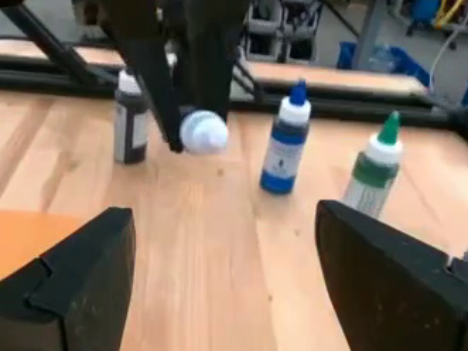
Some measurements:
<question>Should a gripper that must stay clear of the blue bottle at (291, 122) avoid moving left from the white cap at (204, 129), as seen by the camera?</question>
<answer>no</answer>
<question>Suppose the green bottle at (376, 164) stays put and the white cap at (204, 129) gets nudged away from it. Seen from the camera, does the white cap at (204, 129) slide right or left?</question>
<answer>left</answer>
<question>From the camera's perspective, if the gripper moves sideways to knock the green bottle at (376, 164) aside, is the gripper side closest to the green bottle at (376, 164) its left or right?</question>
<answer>right</answer>
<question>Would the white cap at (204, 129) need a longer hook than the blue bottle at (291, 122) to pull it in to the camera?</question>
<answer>no</answer>
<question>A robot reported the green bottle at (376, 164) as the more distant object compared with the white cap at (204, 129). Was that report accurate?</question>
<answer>yes</answer>
